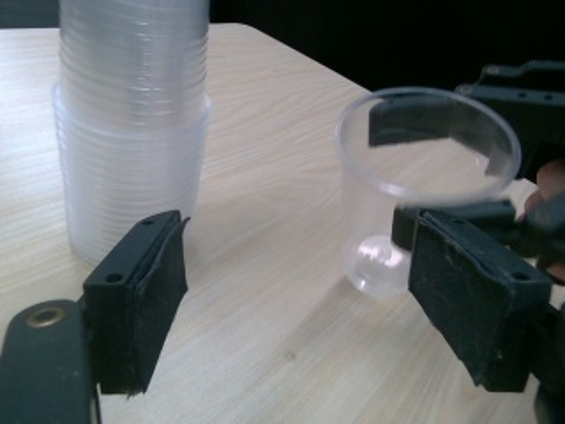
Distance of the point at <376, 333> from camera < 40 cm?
yes
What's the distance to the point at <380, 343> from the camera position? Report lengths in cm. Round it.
23 cm
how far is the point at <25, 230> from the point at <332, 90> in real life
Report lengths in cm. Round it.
40 cm
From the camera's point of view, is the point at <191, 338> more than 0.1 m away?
yes
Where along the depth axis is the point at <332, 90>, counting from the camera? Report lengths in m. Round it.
0.51 m
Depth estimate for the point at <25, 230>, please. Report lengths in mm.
214 mm
